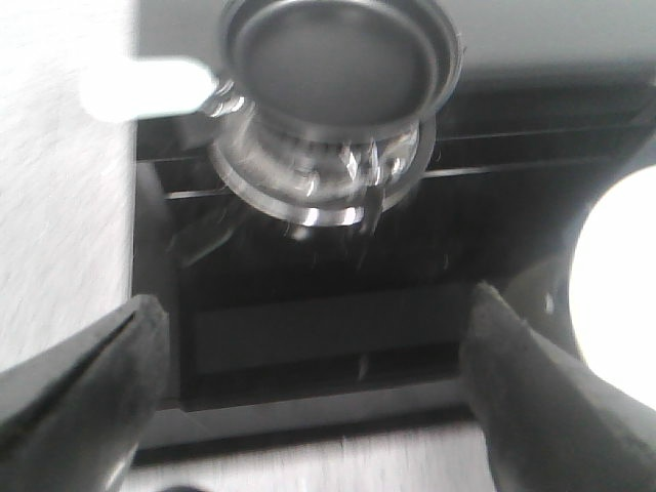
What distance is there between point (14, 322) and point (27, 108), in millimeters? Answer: 177 millimeters
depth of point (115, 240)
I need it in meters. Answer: 0.351 meters
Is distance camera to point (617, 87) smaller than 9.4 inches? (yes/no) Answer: No
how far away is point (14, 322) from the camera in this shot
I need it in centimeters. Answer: 31.9 centimeters
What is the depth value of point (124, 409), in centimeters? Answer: 8.9 centimeters
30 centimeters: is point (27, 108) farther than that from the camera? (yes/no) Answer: Yes
